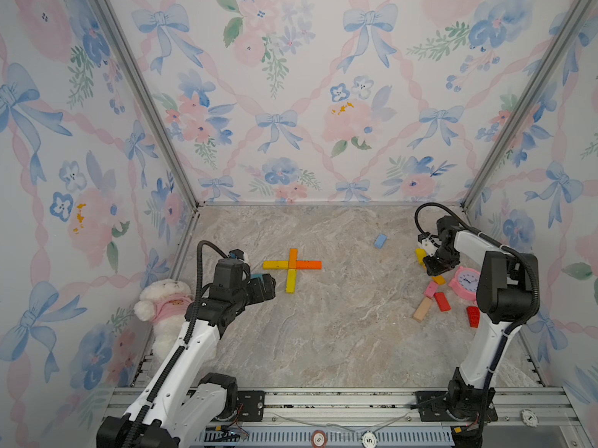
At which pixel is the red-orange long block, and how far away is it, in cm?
(300, 264), 102.6 cm
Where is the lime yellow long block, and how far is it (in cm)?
(291, 277), 99.7 cm
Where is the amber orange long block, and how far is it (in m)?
(294, 257), 1.054 m
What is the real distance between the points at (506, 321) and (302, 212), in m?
0.804
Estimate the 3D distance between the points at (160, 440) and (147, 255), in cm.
67.7
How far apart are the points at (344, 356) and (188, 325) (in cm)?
48.9
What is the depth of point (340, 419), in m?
0.742
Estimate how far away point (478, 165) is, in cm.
110.5
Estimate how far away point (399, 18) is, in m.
0.761
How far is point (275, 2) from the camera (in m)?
0.732
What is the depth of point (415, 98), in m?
0.920
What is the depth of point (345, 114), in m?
0.956
